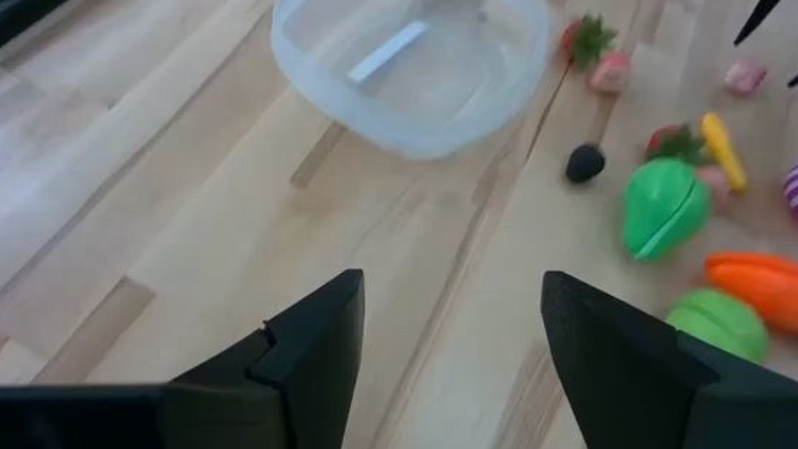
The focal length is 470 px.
Please estimate how far the dark berry seen at column 585, row 160 lies ahead of the gripper tips along its pointing axis. Answer in centimeters.
Answer:
20
I wonder which is closer to the gripper fingertips, the strawberry seen at column 582, row 42 or the orange carrot seen at column 777, row 290.
Answer:
orange carrot
what's the side-to-side gap from the fingers to the dark berry seen at column 585, row 160
Answer in centimeters. Positive means right.
Answer:
10
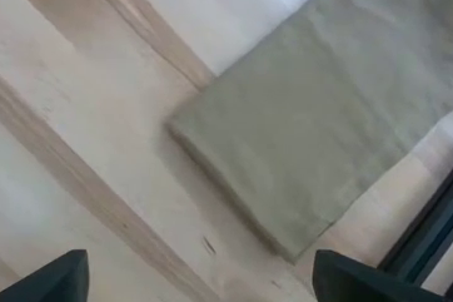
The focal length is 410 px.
Please estimate how far the flat brown board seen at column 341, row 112 lies ahead of the gripper tips along its pointing axis. Answer in centimeters.
Answer:
19
what's the side-to-side gap from the fingers to the flat brown board
Answer in centimeters. Count right as positive.
Answer:
10
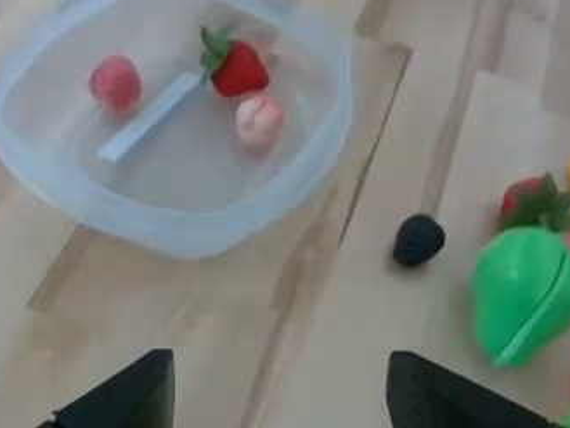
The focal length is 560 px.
Please estimate how far the strawberry seen at column 238, row 64 lies ahead of the gripper tips along its pointing axis. Answer in centimeters.
Answer:
24
